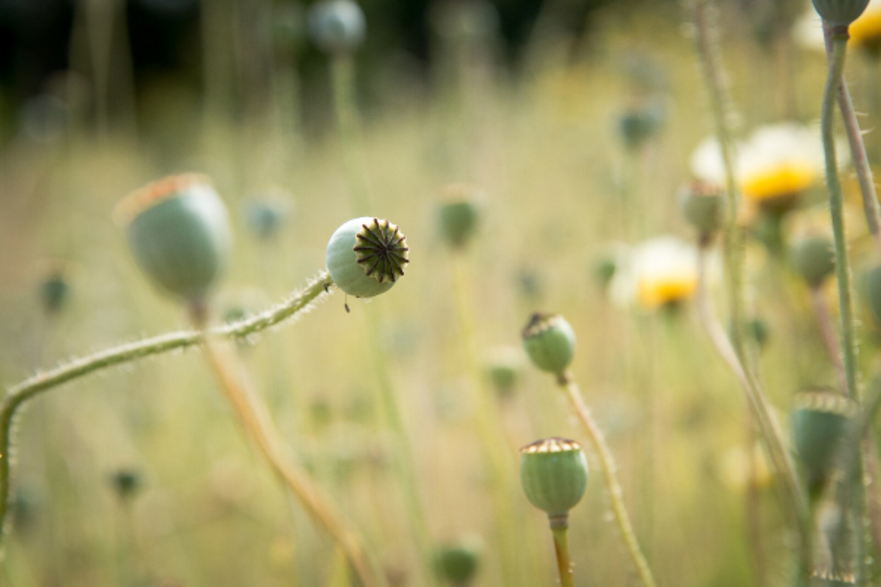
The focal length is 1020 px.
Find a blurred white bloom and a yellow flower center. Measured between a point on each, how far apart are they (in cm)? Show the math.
Blurred white bloom: at (767, 162), depth ≈ 25.7 cm
Yellow flower center: at (778, 181), depth ≈ 25.2 cm
Difference in the image plane ≈ 0.6 cm
Depth difference = 25.7 − 25.2 = 0.5 cm
Straight-line distance = √(difference in the image plane² + depth difference²) = √(0.6² + 0.5²) = 0.8 cm
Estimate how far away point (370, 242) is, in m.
0.142
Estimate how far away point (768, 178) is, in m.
0.253
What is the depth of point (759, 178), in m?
0.254
